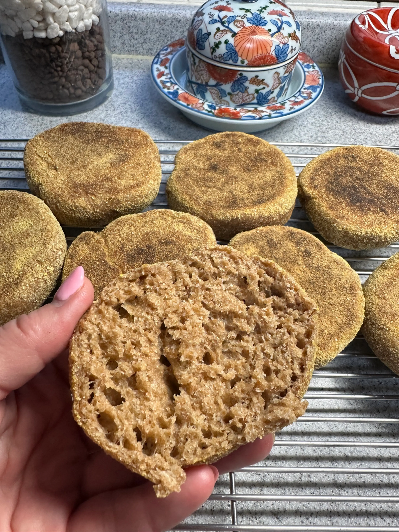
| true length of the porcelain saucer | 4.5 inches. |
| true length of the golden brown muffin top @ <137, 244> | 3.2 inches. |
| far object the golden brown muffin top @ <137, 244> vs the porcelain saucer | The porcelain saucer. |
